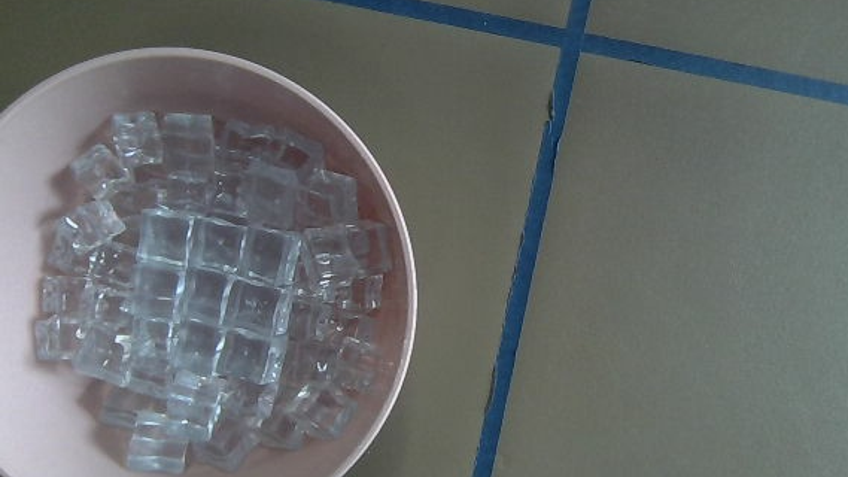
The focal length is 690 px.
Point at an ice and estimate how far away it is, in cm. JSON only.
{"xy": [97, 170], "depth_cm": 32.3}
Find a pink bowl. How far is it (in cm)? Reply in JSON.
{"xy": [61, 458], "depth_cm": 30.9}
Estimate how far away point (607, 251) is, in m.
0.370
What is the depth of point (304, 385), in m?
0.328
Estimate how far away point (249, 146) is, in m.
0.329
